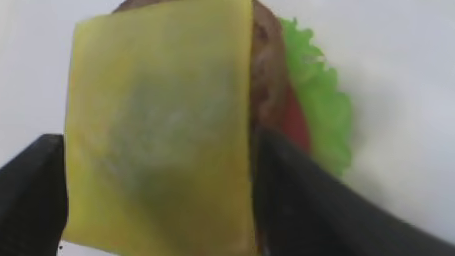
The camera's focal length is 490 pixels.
can u tell if the lettuce at (329,106) is left or right of gripper
Right.
if the hand moves 8 cm straight ahead, does it still fall short of the cheese at (159,136)
Write 1 for yes and 0 for no.
0
The lettuce at (329,106): still ahead of the fingertips after they advance 5.6 cm in the direction they face? Write 1 for yes and 0 for no.
0
